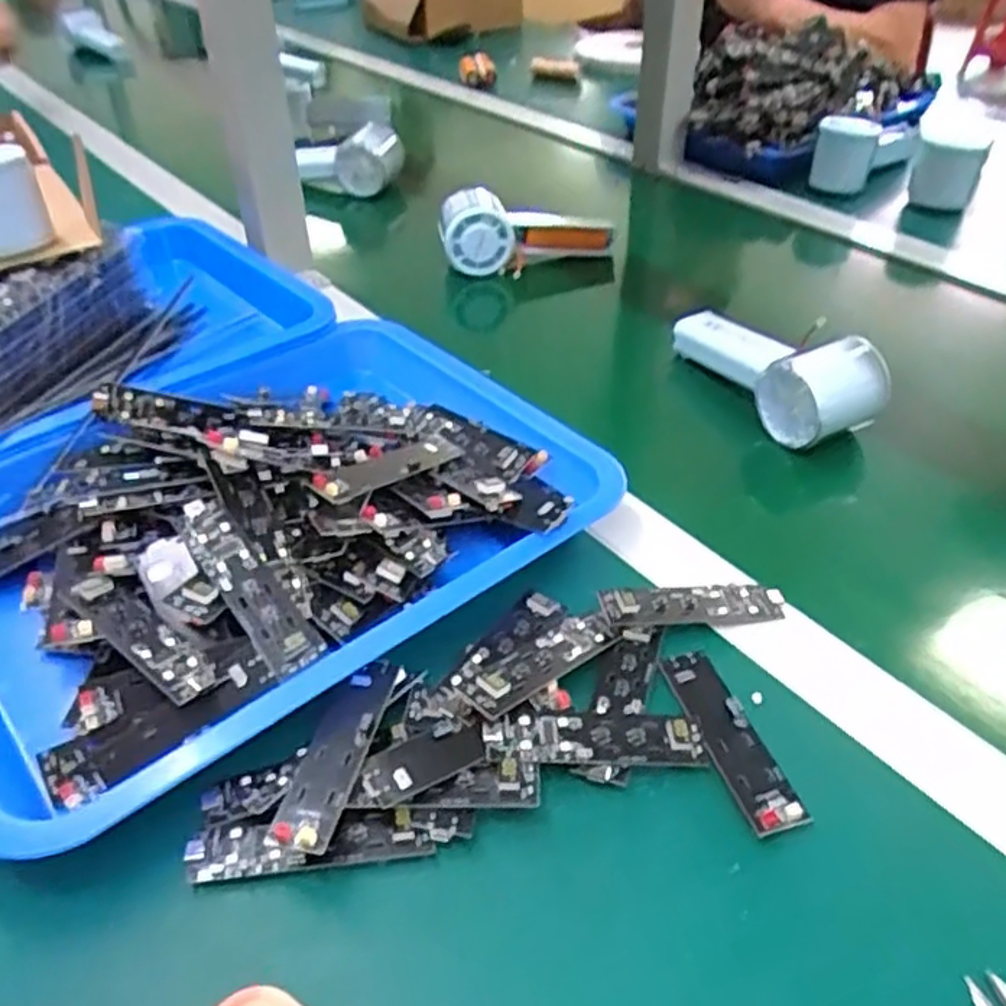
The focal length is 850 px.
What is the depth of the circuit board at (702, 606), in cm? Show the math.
Edge pixels: (599, 610), (785, 603)
Actual span ≈ 9.0 cm
Apparent span = √((785 - 599)² + (610 - 603)²) = 186 px
Distance from the camera = focal length × actual span / apparent span = 850 × 9.0 / 186 = 41.1 cm
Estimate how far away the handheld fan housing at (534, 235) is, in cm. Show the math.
Edge pixels: (438, 229), (613, 229)
Actual span ≈ 15.2 cm
Apparent span = 613 - 438 = 175 px
Distance from the camera = focal length × actual span / apparent span = 850 × 15.2 / 175 = 73.8 cm
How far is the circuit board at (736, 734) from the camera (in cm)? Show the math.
Edge pixels: (677, 655), (787, 830)
Actual span ≈ 8.8 cm
Apparent span = √((787 - 677)² + (830 - 655)²) = 207 px
Distance from the camera = focal length × actual span / apparent span = 850 × 8.8 / 207 = 36.1 cm
